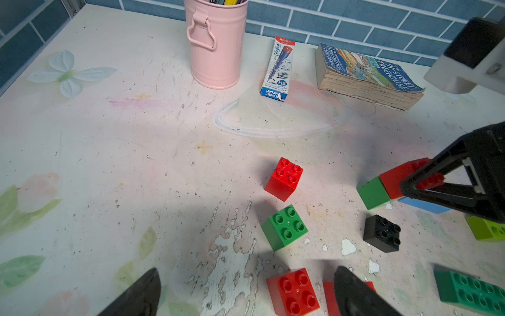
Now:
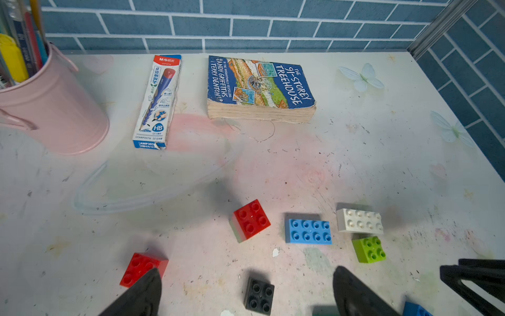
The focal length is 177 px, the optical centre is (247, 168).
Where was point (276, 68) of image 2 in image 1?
[378, 62]
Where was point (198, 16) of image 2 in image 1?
[314, 14]
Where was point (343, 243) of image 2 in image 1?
[456, 218]
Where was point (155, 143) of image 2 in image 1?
[280, 93]
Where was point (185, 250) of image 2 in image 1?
[306, 179]
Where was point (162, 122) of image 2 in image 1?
[285, 79]
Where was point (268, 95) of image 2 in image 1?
[376, 78]
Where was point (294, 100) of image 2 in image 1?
[400, 86]
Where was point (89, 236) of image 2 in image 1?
[226, 146]
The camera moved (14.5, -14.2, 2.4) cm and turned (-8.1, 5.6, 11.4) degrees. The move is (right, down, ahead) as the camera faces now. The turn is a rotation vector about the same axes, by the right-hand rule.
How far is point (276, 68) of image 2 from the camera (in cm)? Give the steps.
In image 1: (378, 62)
Lens distortion: small, but non-square pixels can throw off triangulation
Depth ≈ 36.8 cm
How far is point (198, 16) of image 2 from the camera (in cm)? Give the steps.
In image 1: (314, 14)
Lens distortion: small, but non-square pixels can throw off triangulation
Depth ≈ 36.5 cm
